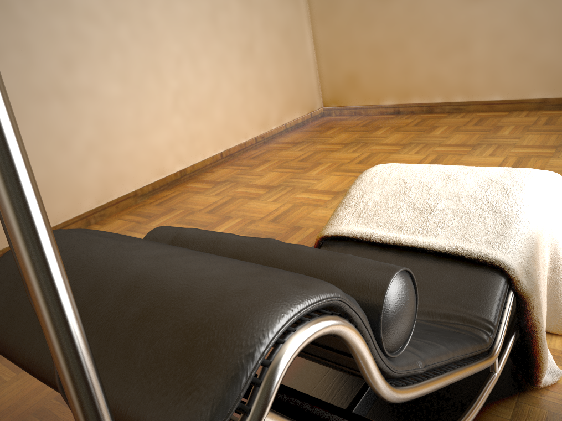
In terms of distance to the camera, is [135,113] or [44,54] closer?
[44,54]

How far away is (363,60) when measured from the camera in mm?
4836

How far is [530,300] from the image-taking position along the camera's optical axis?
1.24m

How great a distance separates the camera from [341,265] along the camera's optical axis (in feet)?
2.47

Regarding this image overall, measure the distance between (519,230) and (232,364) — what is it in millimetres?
1070

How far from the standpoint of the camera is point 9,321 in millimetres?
666

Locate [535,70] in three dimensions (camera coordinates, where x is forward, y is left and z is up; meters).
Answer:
(3.97, -2.11, 1.16)

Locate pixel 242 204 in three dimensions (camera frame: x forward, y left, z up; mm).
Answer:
(3158, 246, 41)

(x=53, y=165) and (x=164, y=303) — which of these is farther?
(x=53, y=165)

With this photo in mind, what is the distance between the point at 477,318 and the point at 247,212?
1.97 metres

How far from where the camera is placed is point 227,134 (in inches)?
166

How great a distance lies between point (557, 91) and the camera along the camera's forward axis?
3.94 m

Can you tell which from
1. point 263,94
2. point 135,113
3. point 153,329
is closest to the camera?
point 153,329

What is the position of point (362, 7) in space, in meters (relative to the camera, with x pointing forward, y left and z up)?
(4.61, -0.80, 1.98)

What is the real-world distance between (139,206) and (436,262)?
8.49 feet

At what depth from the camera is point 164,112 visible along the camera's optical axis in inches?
144

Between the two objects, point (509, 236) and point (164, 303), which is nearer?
point (164, 303)

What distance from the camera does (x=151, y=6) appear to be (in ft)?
11.4

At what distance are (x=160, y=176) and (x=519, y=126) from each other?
9.12ft

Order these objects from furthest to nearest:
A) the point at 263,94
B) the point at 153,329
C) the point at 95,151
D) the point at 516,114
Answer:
the point at 263,94
the point at 516,114
the point at 95,151
the point at 153,329

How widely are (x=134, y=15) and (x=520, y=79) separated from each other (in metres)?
3.16

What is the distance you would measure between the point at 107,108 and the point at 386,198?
2377 mm

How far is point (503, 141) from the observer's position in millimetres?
3453
